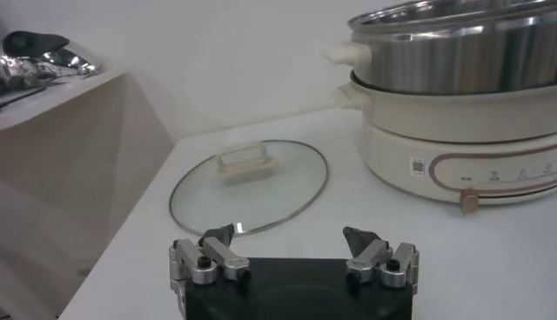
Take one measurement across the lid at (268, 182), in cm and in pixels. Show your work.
True span ≈ 27.2 cm
Edges: (170, 207), (327, 168)
Apparent span = √((327 - 170)² + (207 - 168)²) = 162 px
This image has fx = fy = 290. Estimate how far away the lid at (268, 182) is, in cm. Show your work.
Distance = focal length × true span / apparent span = 290 × 27.2 / 162 = 48.7 cm
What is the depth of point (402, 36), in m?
0.283
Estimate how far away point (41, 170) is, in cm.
80.9
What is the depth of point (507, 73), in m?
0.253
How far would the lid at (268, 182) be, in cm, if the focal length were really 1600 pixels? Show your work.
Distance = focal length × true span / apparent span = 1600 × 27.2 / 162 = 268.6 cm
